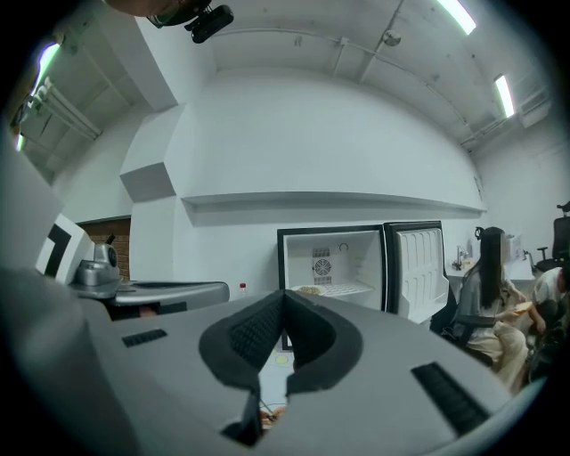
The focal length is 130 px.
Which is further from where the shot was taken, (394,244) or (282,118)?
(282,118)

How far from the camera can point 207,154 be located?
0.693 m

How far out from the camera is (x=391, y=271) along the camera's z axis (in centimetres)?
39.6

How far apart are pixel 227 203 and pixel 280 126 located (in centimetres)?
62.7

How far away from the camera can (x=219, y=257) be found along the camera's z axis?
2.510ft

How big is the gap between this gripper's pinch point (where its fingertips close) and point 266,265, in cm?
70.5

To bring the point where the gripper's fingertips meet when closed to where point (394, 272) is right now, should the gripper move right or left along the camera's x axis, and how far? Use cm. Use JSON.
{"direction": "right", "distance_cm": 39.2}

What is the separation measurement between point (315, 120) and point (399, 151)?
30.42 inches

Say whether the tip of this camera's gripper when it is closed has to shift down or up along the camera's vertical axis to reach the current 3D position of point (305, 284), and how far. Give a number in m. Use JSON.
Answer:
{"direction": "down", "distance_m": 0.234}

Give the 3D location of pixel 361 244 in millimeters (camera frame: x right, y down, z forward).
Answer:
(346, 86, 566)

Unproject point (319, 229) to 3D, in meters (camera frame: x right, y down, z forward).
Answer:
(0.117, 0.012, 0.460)

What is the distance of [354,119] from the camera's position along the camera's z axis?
87.0 cm

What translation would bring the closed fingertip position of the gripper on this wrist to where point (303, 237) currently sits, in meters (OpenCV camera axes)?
(0.069, -0.012, 0.364)

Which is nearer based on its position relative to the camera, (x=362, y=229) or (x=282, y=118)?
(x=362, y=229)

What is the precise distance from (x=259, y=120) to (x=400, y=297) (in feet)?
3.955

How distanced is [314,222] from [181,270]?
84.6 centimetres

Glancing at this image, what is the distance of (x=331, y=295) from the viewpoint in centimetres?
45.4

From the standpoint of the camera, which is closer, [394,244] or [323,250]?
[394,244]

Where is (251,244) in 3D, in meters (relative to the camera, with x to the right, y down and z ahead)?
(-0.206, 0.113, 0.795)

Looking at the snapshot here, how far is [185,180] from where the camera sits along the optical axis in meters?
0.660

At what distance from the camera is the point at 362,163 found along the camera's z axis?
783 millimetres

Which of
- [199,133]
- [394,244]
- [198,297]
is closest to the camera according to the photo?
[198,297]

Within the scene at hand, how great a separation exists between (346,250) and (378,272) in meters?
0.212

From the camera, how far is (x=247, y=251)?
2.577 feet

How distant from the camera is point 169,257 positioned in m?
0.557

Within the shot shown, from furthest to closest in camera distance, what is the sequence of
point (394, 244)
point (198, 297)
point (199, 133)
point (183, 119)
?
point (199, 133) > point (183, 119) > point (394, 244) > point (198, 297)

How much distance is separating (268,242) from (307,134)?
0.753 meters
